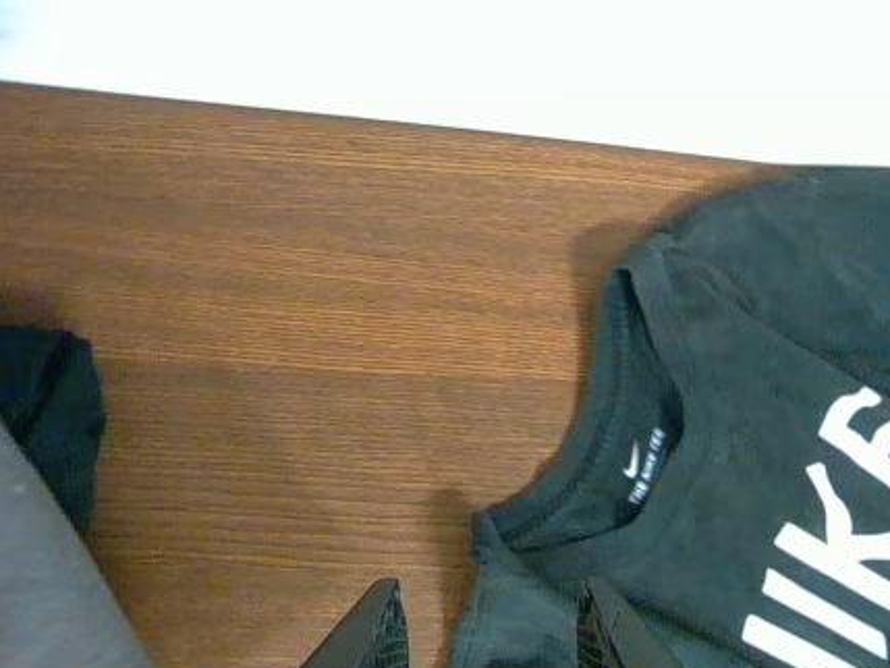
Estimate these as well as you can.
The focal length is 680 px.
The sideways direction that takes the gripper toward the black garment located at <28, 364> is left.
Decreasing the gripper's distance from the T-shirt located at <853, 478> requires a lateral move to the right.
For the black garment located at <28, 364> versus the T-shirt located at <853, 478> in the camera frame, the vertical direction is up.
